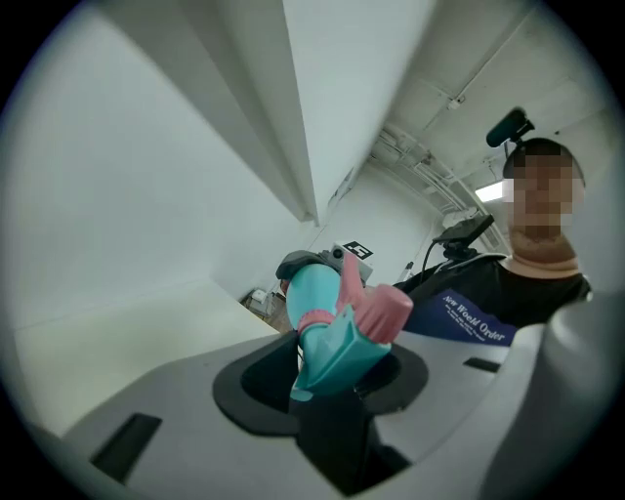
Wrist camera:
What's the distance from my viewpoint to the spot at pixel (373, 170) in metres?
2.41 m
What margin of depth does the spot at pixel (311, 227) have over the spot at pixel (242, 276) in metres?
0.96 m
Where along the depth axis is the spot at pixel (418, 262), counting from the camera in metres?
2.40 m
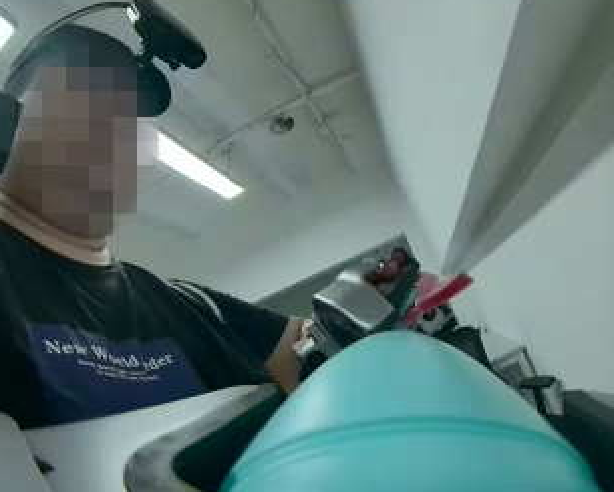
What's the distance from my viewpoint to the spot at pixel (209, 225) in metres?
4.44 m
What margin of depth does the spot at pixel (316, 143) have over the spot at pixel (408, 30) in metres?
2.67 m
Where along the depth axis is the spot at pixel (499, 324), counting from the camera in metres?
1.80 m
